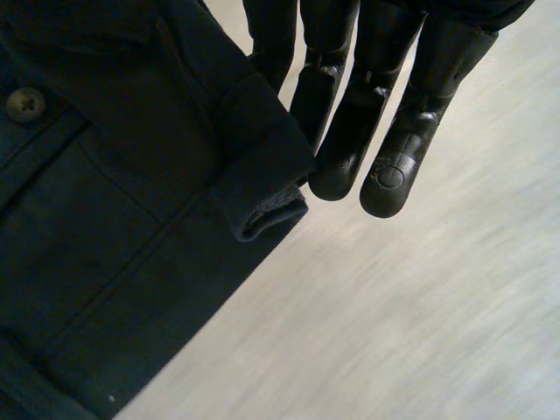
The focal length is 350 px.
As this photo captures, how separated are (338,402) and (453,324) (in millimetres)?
170

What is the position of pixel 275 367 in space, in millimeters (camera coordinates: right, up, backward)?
(-2, -205, -438)

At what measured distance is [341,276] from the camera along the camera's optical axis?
436mm

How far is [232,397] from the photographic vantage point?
0.443 meters

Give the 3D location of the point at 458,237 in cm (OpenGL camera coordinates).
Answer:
(22.2, -3.7, -41.9)

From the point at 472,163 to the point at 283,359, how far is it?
0.343 m

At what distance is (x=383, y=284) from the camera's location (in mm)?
428

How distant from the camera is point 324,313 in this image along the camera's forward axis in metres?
0.435

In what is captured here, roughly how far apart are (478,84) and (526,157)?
0.109 meters

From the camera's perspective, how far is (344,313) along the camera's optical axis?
43.2 cm

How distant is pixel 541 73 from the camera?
425 millimetres

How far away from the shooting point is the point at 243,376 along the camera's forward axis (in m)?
0.444

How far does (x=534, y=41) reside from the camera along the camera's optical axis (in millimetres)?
431

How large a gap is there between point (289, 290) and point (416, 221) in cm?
18.3

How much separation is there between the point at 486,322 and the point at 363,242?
0.170 m

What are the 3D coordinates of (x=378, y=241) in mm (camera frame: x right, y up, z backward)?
(128, -43, -433)

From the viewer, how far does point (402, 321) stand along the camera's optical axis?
42.0cm

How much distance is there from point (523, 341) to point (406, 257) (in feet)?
0.523
